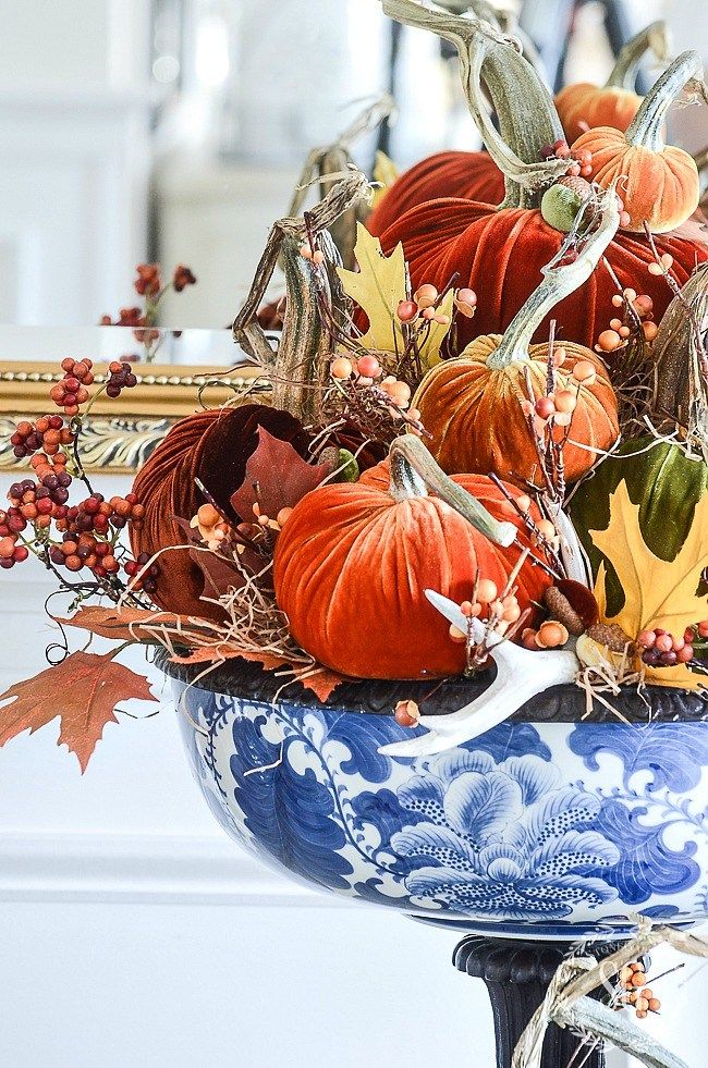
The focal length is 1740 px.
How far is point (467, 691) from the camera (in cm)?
88.8
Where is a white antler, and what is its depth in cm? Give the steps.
Location: (497, 697)
Edge pixels: (388, 756), (569, 651)
Size in pixels = sqrt((569 - 388)^2 + (756 - 651)^2) = 209 px
Physical size ≈ 10.5 cm
Depth = focal length * physical size / size in pixels = 1740 * 10.5 / 209 = 87.4 cm
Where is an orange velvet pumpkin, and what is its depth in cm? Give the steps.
Location: (517, 229)
Edge pixels: (413, 3), (583, 343)
Size in pixels = sqrt((583 - 413)^2 + (343 - 3)^2) = 380 px
Physical size ≈ 23.4 cm
Depth = focal length * physical size / size in pixels = 1740 * 23.4 / 380 = 107.1 cm
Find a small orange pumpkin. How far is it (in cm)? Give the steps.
Location: (504, 382)
Edge pixels: (450, 474), (618, 208)
Size in pixels = sqrt((618 - 450)^2 + (474 - 208)^2) = 315 px
Physical size ≈ 17.5 cm
Depth = focal length * physical size / size in pixels = 1740 * 17.5 / 315 = 96.7 cm
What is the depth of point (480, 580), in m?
0.88
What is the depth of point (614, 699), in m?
0.89
